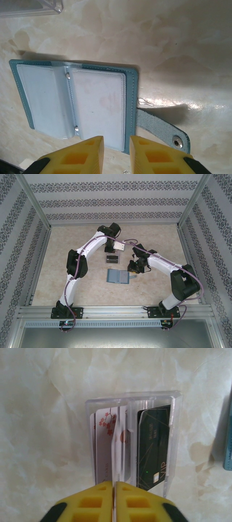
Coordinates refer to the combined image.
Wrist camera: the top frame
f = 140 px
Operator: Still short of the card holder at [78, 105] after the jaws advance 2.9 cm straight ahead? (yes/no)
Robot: yes
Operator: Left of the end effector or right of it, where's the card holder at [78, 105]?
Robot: left
